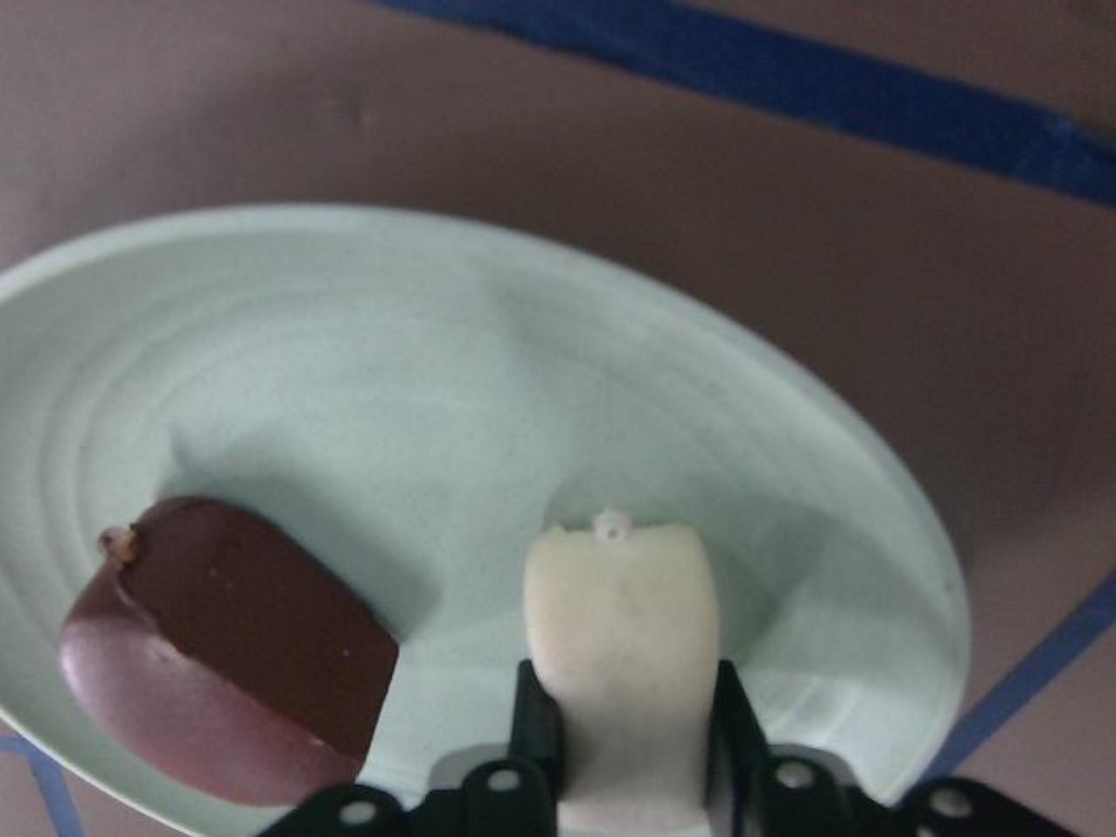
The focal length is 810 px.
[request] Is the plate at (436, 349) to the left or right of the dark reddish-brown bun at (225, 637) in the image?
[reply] Right
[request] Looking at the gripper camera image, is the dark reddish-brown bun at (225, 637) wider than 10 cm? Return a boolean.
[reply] False
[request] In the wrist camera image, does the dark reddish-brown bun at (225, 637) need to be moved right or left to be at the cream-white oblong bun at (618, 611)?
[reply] Right
